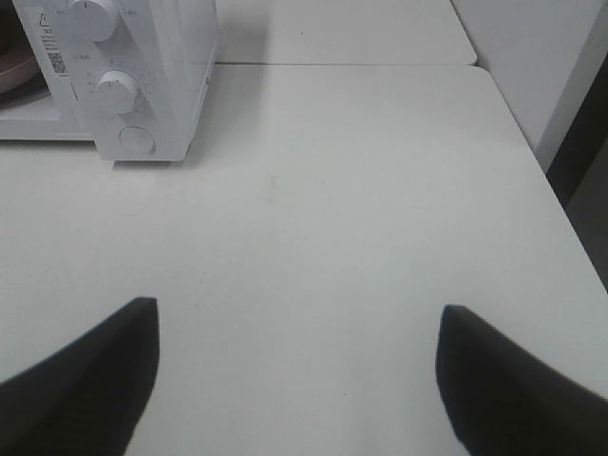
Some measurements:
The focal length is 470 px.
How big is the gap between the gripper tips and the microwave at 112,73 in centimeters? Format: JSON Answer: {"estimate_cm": 40.3}
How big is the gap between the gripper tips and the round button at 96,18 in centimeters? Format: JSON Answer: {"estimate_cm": 37.5}
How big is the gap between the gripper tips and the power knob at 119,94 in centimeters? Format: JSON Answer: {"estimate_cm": 39.5}
